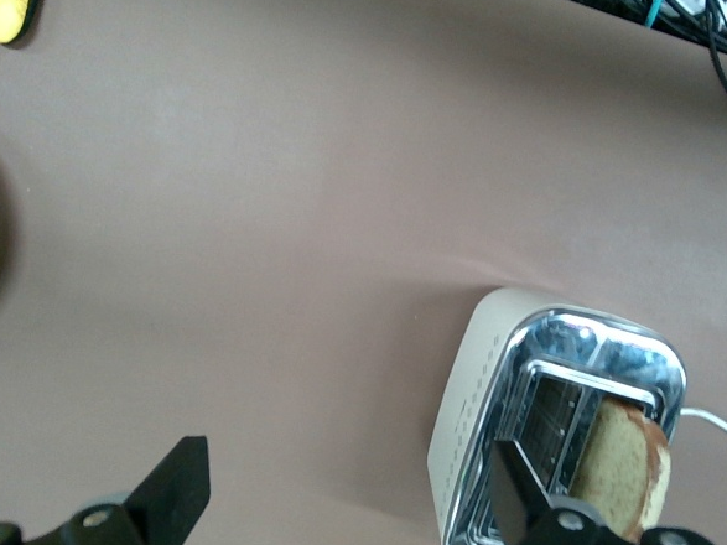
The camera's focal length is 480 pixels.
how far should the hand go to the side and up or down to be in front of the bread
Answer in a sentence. Lining up the fingers on the bread means moving them 18.9 cm right and 10.5 cm down.
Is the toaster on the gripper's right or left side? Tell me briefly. The toaster is positioned to the gripper's right.
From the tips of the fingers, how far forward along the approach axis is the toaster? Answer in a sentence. Only counting the approach direction, the toaster is forward of the fingertip plane by 20.7 cm.
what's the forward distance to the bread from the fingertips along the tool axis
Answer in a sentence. The forward distance from the fingertips along the gripper's pointing direction to the bread is 18.0 cm.
